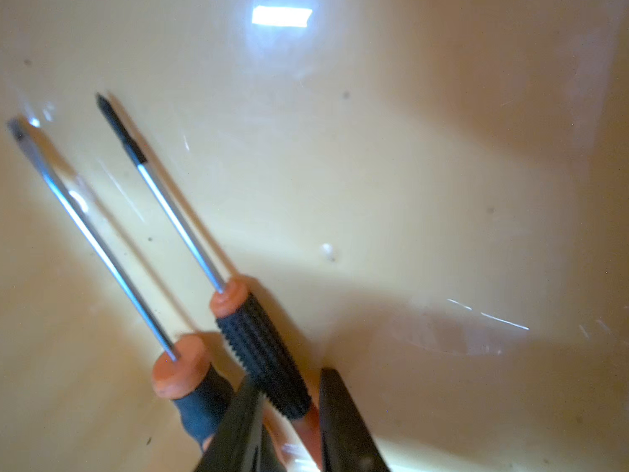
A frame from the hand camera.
Input: Say the depth of the spot at (x=159, y=62).
Output: 6.2 centimetres
Input: Need depth of the screwdriver at (x=257, y=329) from the camera.
Output: 8.2 centimetres
Input: i need the depth for the spot at (x=17, y=128)
Output: 7.0 centimetres
